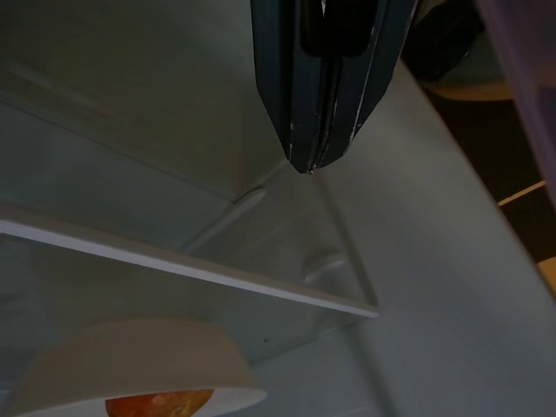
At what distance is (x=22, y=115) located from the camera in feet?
1.09

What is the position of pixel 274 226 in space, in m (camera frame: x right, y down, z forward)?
(-0.004, 0.014, 0.406)

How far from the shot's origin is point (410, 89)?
0.34 meters

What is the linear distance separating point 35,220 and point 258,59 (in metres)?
0.11

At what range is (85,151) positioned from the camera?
0.38 m

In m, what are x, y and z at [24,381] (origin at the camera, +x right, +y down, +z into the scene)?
(-0.135, 0.089, 0.182)

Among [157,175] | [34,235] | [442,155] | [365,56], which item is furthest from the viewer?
[157,175]

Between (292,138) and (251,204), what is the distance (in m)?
0.36

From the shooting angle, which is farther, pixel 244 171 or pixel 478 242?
pixel 244 171

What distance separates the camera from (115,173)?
15.94 inches

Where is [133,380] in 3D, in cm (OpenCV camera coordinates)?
(-7.2, 8.3, 17.1)

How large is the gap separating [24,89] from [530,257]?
45.6 cm

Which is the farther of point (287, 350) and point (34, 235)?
point (287, 350)

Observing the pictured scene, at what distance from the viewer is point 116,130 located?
39.1 cm

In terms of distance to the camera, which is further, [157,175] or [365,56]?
[157,175]

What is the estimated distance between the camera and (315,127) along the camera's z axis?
81 mm

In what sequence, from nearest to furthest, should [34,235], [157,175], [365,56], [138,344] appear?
[365,56], [34,235], [138,344], [157,175]

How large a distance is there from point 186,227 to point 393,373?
32.8 centimetres

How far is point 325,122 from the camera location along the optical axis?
7.9 cm

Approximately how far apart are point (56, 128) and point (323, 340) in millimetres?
342

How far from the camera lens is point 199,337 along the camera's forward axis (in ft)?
0.71

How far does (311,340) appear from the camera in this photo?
33.5 cm

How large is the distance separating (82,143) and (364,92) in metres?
0.38
